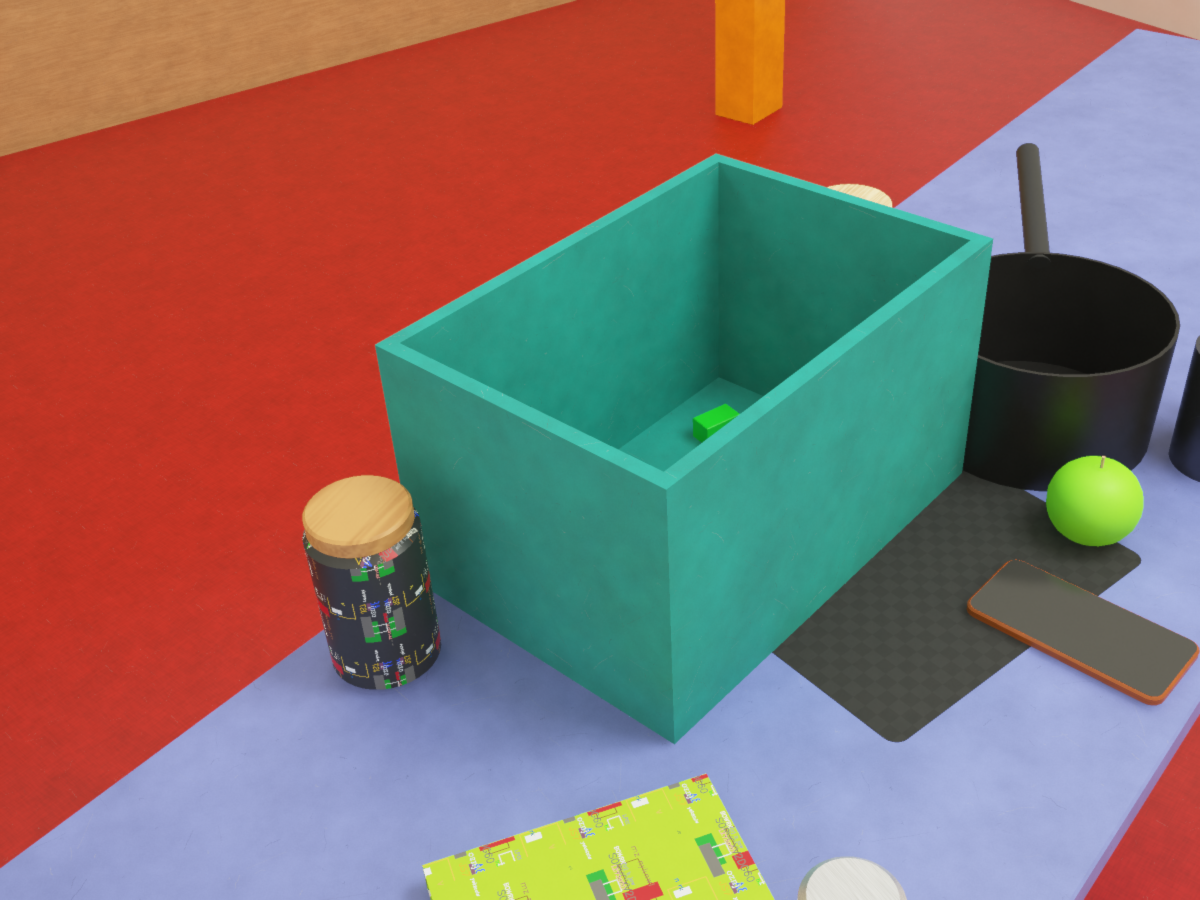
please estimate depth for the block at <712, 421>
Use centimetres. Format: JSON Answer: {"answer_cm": 116.5}
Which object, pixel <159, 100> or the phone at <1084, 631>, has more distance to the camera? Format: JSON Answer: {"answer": "pixel <159, 100>"}
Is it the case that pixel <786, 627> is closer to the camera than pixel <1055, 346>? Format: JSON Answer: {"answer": true}
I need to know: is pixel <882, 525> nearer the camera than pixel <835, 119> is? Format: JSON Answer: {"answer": true}
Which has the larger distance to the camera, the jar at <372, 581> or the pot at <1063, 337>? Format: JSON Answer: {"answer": "pot"}
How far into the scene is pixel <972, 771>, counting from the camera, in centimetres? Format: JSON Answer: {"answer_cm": 87.6}
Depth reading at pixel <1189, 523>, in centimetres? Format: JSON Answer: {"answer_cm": 106.0}
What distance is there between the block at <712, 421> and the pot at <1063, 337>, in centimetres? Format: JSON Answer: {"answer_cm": 33.9}
